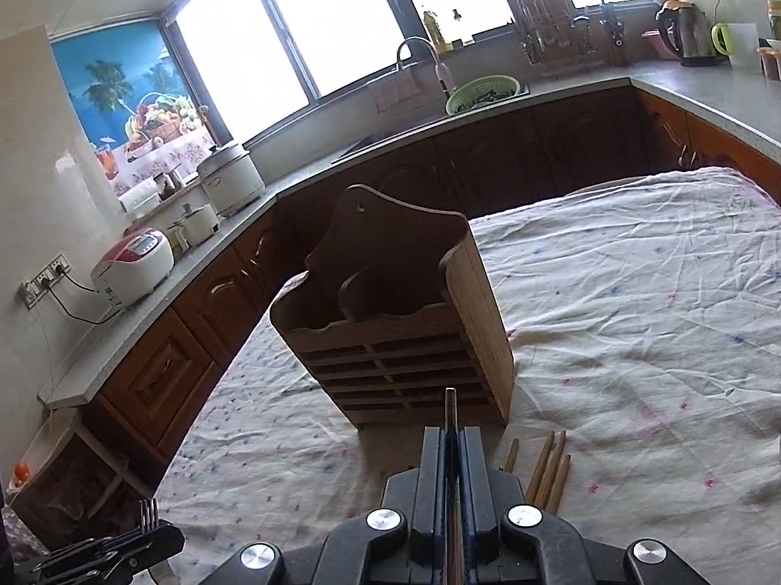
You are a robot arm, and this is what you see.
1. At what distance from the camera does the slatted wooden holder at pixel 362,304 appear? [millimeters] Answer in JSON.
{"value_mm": 269}
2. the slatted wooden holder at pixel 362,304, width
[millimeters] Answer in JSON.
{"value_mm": 169}
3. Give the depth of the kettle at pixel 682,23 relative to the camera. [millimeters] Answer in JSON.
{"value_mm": 894}
